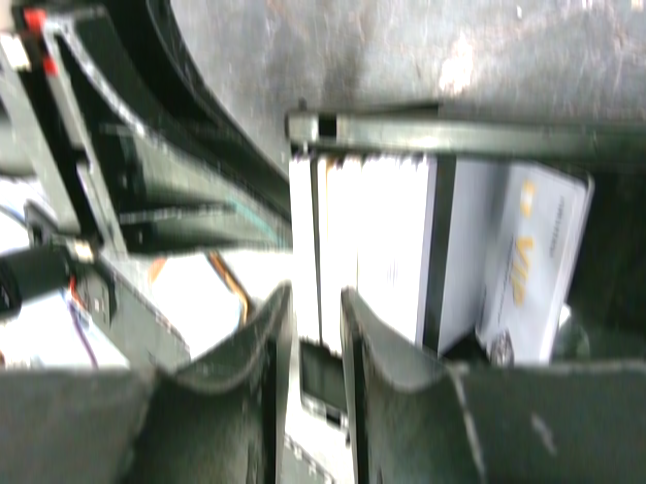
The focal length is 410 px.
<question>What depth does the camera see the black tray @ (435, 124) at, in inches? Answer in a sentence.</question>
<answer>The picture puts the black tray @ (435, 124) at a depth of 4.0 inches.</answer>
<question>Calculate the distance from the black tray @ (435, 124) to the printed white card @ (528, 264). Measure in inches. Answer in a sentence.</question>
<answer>The distance separating the black tray @ (435, 124) and the printed white card @ (528, 264) is roughly 2.6 inches.</answer>
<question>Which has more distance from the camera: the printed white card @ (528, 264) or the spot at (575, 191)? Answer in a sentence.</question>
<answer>Of the pair the spot at (575, 191) and the printed white card @ (528, 264), the one farther out is the printed white card @ (528, 264).</answer>
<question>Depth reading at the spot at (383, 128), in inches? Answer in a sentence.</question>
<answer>The distance between the lens and the spot at (383, 128) is 4.4 inches.</answer>
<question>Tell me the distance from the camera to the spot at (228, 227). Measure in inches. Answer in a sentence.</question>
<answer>In this image, the depth of the spot at (228, 227) is roughly 7.3 inches.</answer>
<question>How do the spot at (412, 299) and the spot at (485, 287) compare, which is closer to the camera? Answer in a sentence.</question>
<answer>Of the spot at (412, 299) and the spot at (485, 287), the camera is closer to the spot at (412, 299).</answer>
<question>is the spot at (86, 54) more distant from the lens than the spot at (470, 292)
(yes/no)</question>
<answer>no</answer>
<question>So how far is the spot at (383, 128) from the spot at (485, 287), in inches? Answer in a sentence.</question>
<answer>The Euclidean distance from the spot at (383, 128) to the spot at (485, 287) measures 3.5 inches.</answer>
